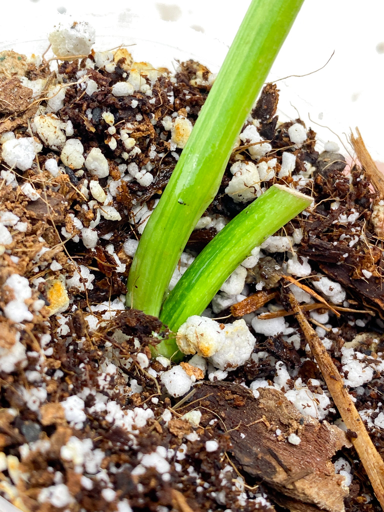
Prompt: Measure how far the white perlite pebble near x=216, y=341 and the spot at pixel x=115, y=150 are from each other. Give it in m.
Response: It comes to 0.032 m.

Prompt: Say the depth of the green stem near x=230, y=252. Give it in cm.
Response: It's 7.6 cm away.

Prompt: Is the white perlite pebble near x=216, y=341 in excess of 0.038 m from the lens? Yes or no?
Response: Yes.

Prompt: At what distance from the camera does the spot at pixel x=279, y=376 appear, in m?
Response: Approximately 0.080 m.

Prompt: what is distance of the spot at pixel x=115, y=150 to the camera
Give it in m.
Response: The depth is 0.077 m.

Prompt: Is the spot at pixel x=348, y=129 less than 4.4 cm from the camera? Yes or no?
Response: No.

